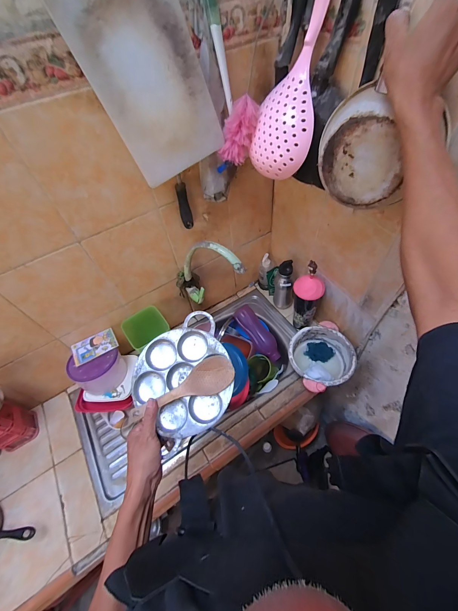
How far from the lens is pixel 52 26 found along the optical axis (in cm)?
36.6

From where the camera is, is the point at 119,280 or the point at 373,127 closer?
the point at 373,127

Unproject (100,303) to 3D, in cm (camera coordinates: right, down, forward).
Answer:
(-35.1, -0.7, 71.0)

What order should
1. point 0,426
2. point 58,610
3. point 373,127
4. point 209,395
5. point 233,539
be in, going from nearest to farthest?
point 233,539 → point 373,127 → point 209,395 → point 58,610 → point 0,426

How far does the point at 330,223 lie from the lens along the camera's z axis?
660 millimetres

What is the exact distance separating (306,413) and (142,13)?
1237mm

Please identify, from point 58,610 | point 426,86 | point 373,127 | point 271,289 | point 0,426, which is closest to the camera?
point 426,86

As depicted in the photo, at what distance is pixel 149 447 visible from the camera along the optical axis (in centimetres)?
41.7

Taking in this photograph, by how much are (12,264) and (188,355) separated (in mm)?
409

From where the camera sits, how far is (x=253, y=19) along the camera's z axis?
486 millimetres

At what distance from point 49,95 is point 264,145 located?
374 millimetres

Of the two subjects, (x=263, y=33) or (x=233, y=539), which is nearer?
(x=233, y=539)

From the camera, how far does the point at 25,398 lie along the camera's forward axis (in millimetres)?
787

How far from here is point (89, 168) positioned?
501 mm

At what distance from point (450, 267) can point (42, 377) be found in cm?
96.8

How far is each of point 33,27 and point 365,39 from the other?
49.6 cm

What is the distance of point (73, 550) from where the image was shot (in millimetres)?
613

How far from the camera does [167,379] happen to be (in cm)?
48.6

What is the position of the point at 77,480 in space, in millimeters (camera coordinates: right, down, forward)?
(-412, 476, 704)

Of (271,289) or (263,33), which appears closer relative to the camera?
(263,33)

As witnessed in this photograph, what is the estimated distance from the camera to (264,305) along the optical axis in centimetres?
101.9

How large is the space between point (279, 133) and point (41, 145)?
0.424 metres

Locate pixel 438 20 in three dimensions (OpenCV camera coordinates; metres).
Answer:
(0.228, -0.310, 0.280)
